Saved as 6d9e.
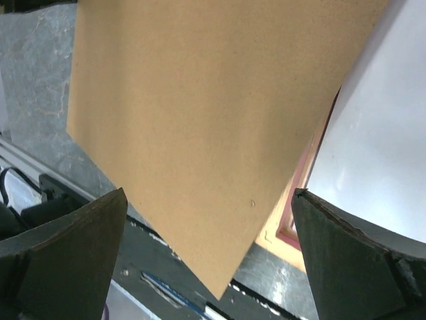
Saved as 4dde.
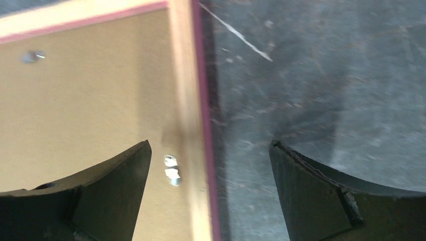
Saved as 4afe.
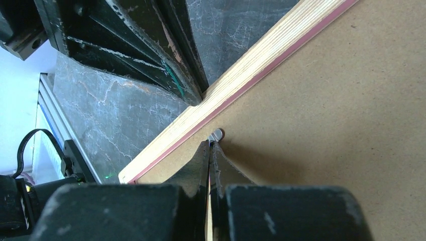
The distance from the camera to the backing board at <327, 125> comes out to 0.108 metres.
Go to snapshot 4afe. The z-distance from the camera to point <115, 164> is 0.275 metres.
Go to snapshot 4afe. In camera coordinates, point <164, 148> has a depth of 0.182 metres.
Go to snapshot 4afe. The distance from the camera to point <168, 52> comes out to 0.105 metres.
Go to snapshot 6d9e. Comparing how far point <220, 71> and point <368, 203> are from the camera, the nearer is point <368, 203>.
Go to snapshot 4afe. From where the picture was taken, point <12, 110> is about 0.484 metres away.
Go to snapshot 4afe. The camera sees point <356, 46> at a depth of 0.098 metres.
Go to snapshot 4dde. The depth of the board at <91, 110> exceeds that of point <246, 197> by 0.027 metres.
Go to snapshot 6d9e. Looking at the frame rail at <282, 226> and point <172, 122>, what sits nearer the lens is the frame rail at <282, 226>.
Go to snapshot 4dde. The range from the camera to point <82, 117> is 0.196 metres.
